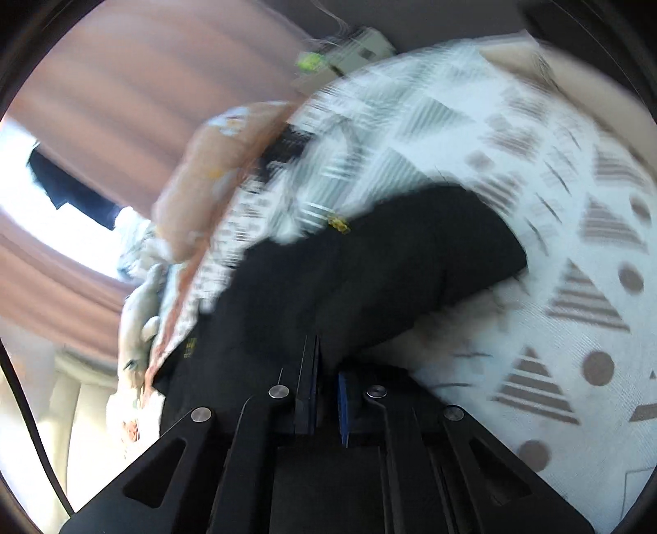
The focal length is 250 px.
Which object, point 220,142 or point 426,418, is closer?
point 426,418

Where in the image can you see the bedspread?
(575, 287)

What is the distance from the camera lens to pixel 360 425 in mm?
68

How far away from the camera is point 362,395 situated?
0.268ft

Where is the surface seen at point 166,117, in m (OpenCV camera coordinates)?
(-0.795, -0.811, 0.880)

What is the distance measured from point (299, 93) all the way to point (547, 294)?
4.830 feet

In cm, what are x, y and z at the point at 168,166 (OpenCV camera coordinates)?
(-78.7, -57.2, 100.3)

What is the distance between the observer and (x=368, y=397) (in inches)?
3.11

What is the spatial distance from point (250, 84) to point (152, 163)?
25.34 inches

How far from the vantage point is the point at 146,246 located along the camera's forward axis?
46.45 inches

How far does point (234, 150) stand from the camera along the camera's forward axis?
660mm

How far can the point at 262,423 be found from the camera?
0.212ft

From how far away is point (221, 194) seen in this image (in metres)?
0.69

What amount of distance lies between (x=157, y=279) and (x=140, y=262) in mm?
300

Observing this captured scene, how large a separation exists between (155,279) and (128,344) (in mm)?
349

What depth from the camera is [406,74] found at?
0.31m

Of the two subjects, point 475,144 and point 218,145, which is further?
point 218,145

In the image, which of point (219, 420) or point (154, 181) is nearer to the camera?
point (219, 420)
